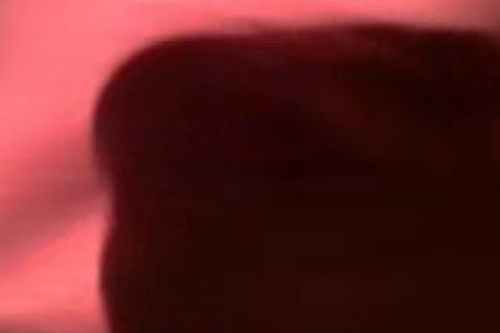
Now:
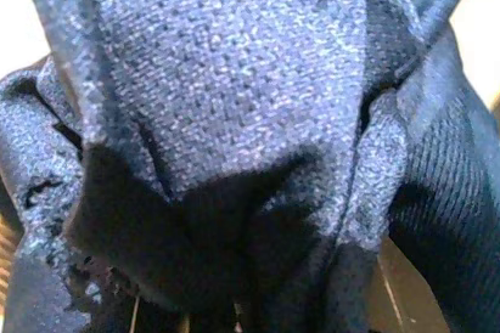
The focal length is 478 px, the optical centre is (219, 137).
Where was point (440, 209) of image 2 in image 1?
out of view
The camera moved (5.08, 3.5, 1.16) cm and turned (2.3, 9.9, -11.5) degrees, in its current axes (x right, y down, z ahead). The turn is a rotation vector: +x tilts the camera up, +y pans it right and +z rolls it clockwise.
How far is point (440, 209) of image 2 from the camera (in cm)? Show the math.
Same point in image 1: out of view, so can't triangulate
Depth ≈ 10.7 cm
